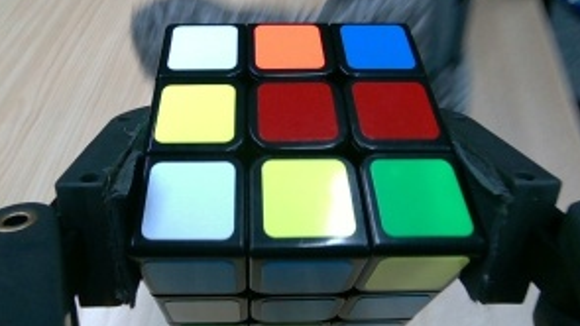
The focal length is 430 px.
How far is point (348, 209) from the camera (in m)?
0.08
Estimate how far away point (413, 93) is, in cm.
9.1
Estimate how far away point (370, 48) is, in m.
0.10
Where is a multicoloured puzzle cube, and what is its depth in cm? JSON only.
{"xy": [307, 234], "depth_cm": 7.4}
